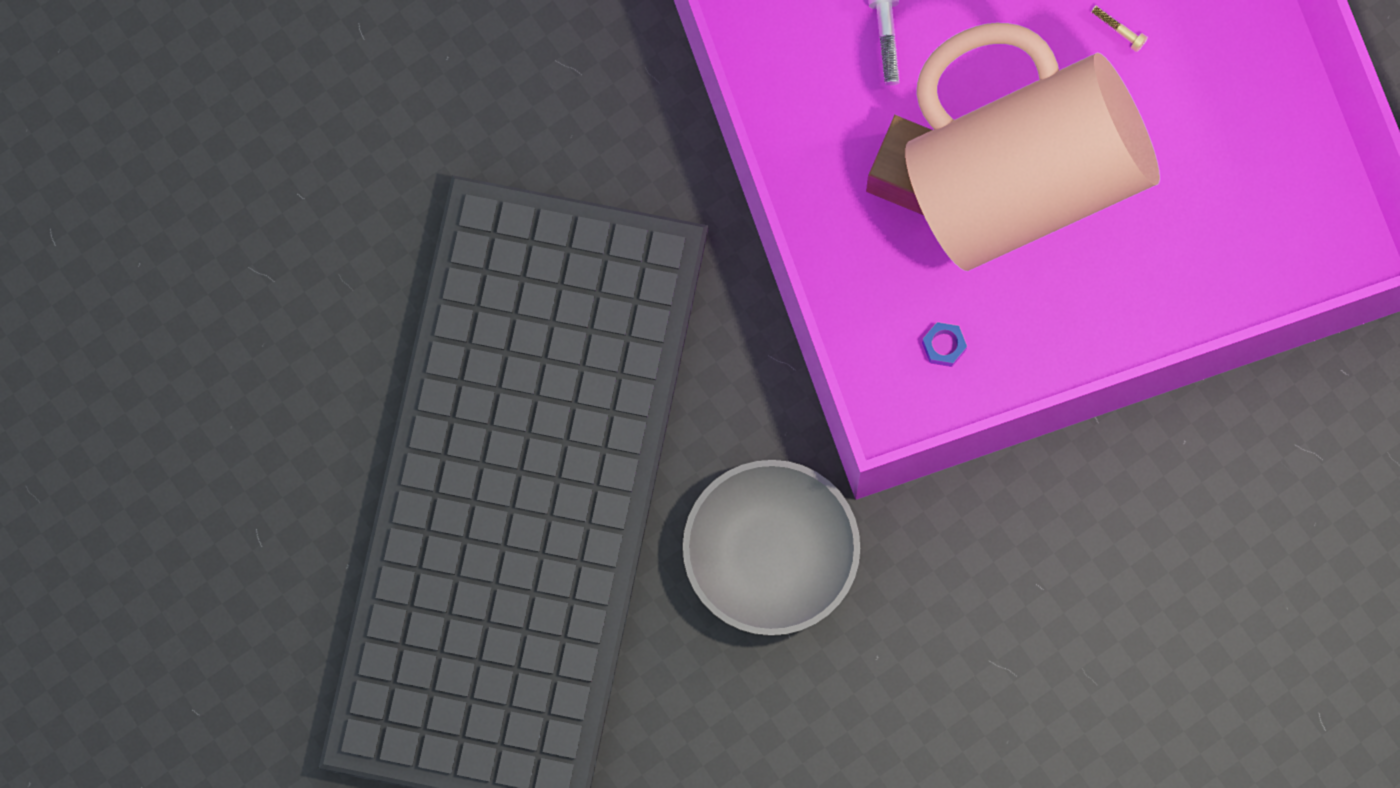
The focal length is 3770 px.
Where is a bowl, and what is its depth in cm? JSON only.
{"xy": [771, 547], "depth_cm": 184.6}
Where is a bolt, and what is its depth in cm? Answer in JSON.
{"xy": [1121, 29], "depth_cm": 189.1}
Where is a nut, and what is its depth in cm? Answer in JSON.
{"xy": [953, 333], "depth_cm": 185.9}
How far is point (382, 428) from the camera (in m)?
1.86
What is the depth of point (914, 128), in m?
1.85
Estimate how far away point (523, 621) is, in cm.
182.6
